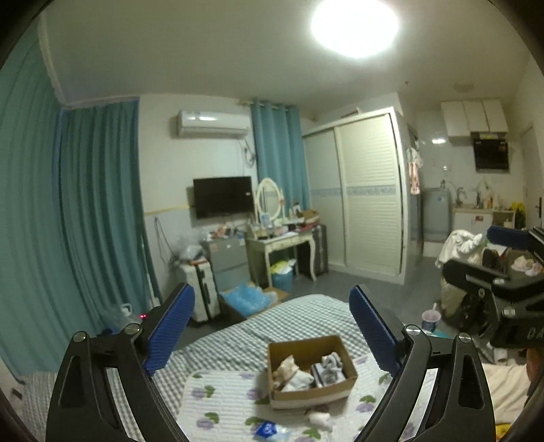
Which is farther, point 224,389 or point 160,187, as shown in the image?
point 160,187

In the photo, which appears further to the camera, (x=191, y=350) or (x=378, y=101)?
(x=378, y=101)

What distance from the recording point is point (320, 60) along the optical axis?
61.80 inches

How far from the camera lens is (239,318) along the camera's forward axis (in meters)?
1.634

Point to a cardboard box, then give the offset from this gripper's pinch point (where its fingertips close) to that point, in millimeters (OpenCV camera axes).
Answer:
(313, 394), offset (101, 347, 233)

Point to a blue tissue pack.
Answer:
[267, 428]

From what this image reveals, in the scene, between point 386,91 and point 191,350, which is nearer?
point 191,350

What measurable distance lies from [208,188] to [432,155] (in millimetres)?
3479

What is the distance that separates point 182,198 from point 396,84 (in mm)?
2958

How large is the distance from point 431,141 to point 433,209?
3.887 feet

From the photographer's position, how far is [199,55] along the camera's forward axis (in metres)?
1.317

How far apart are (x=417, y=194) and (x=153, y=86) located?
3.458 meters

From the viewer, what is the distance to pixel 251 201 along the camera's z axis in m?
2.469

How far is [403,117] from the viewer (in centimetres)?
199.2

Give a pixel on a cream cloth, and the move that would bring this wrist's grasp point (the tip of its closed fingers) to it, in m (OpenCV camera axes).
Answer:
(289, 368), offset (0.053, 0.333, 0.330)

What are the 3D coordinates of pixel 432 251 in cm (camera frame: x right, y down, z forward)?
(253.9, 36.5, 252.5)

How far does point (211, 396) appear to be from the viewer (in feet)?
1.379

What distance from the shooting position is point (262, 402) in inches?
16.20

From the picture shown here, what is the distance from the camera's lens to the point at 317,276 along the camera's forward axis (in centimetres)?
269.3

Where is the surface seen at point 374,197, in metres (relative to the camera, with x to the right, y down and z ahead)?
(1.215, -0.361, 2.201)
